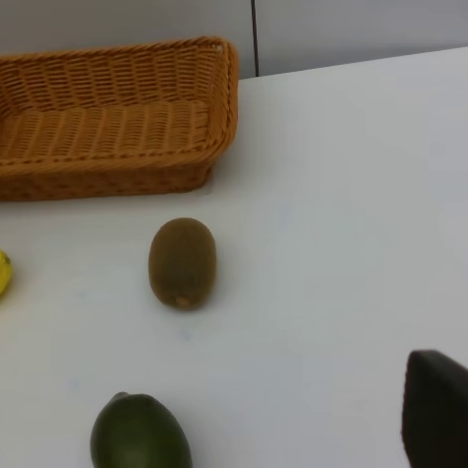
Query: The brown kiwi at (181,263) closer than 51 centimeters to the fingertips? Answer in JSON.
Result: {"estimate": true}
